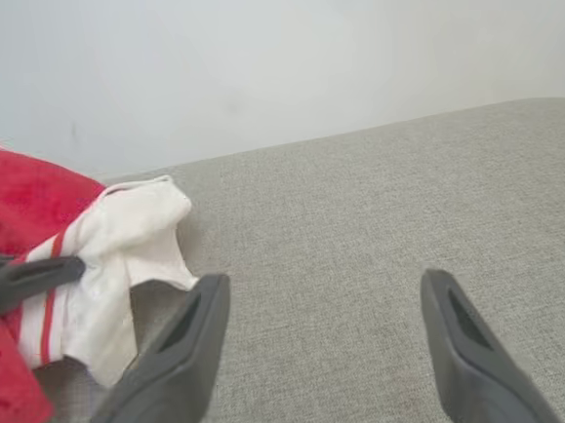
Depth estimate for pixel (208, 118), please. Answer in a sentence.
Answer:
Pixel (208, 118) sits about 0.583 m away.
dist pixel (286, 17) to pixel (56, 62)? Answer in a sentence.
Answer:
The distance is about 0.249 m.
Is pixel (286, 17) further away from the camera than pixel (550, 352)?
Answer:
Yes.
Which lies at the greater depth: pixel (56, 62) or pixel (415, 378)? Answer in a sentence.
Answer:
I'd go with pixel (56, 62).
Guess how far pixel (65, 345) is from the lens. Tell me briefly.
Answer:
Maybe 0.206 m.
